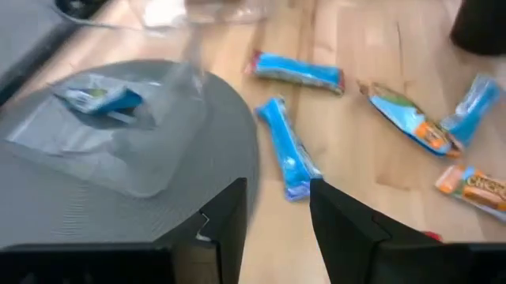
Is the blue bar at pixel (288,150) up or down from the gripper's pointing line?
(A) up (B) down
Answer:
B
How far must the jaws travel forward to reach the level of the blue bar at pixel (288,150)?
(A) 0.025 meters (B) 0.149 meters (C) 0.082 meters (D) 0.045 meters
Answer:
B
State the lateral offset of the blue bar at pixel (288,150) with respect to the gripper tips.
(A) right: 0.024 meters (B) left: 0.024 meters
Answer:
A
